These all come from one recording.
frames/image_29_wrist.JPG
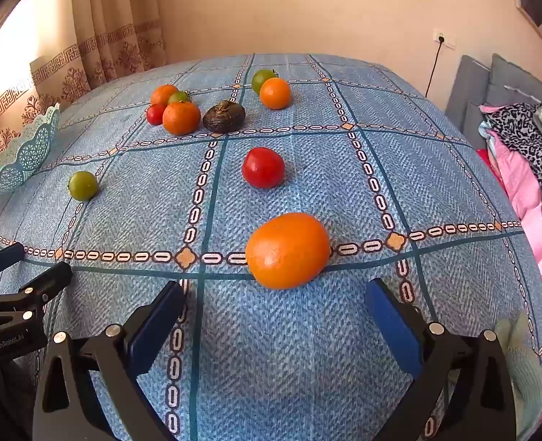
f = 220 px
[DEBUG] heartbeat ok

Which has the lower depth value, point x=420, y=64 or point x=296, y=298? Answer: point x=296, y=298
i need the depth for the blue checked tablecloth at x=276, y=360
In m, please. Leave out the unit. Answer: 0.090
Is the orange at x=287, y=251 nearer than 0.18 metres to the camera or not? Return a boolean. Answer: true
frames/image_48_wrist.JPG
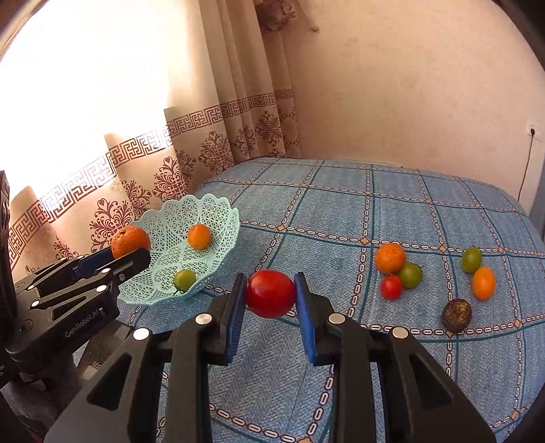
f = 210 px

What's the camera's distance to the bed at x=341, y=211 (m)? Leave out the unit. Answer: 0.334
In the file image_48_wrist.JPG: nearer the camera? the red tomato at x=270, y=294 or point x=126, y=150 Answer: red tomato at x=270, y=294
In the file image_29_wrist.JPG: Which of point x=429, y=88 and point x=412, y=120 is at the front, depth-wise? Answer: point x=412, y=120
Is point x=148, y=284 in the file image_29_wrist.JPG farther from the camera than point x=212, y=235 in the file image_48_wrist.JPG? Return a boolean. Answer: false
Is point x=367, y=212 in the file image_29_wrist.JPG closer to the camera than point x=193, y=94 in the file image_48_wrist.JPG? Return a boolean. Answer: true
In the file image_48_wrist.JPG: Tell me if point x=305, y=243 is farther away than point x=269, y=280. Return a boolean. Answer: true
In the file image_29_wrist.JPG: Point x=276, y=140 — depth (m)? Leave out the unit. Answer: 0.187
